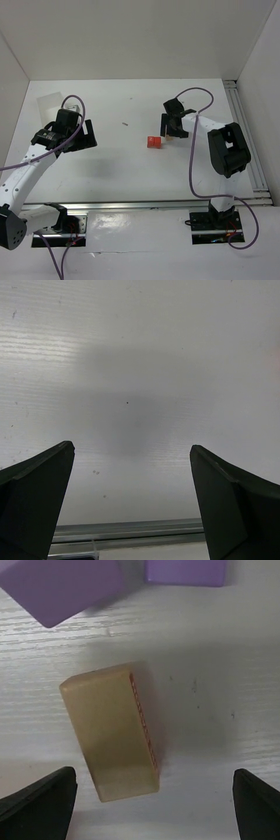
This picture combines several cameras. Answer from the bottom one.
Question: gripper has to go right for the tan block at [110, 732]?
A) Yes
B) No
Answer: B) No

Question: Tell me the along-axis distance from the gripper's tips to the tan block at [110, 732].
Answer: 1.0 centimeters

